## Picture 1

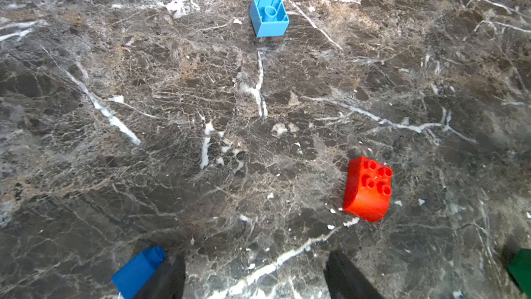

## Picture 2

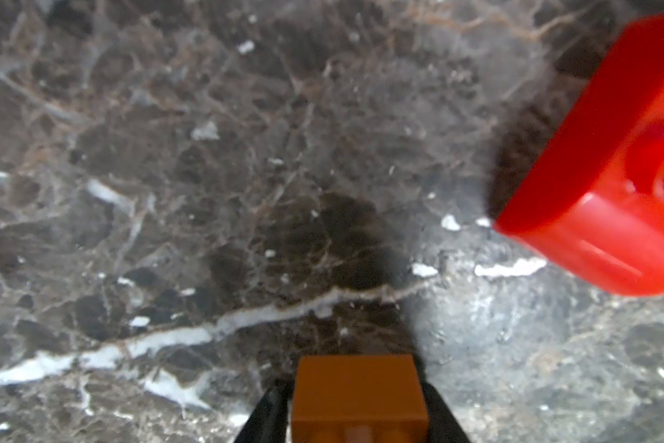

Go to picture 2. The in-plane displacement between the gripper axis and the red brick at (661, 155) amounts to 5.1cm right and 7.2cm up.
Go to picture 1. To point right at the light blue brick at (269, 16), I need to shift 1.7cm right and 8.7cm up.
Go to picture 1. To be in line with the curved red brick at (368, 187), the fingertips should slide 10.0cm right.
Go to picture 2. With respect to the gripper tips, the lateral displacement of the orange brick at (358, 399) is 0.3cm right.
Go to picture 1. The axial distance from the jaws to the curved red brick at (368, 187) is 8.9cm.
